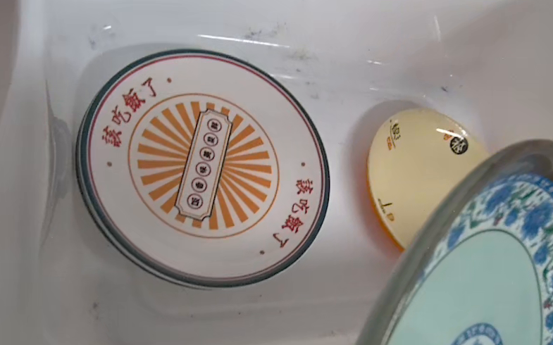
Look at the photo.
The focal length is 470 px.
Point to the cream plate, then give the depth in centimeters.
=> (420, 161), 44.3 centimeters
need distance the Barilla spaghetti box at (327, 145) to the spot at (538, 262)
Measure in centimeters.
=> Can't see any Barilla spaghetti box.
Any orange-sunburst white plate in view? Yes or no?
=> Yes.
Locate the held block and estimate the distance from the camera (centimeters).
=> Held block not found.
